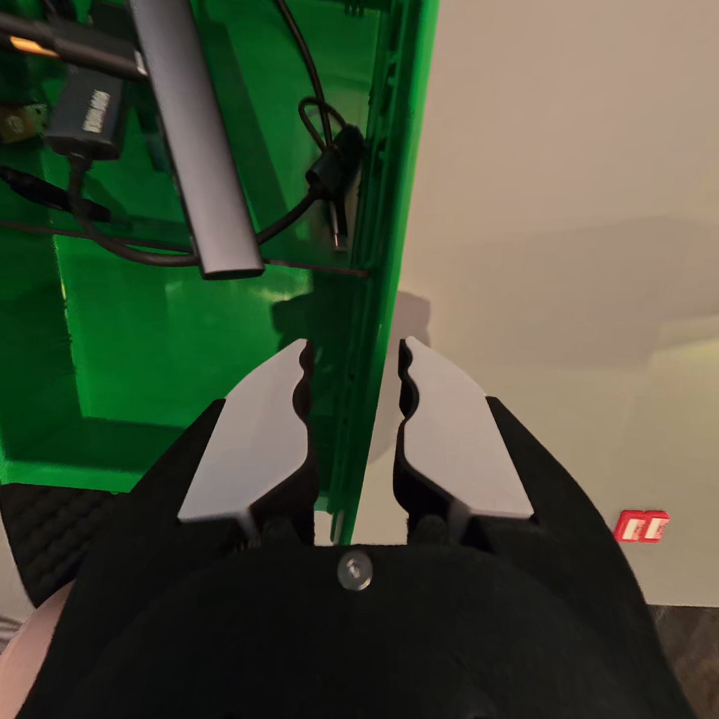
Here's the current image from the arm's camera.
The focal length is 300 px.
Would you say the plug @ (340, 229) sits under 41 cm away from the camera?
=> yes
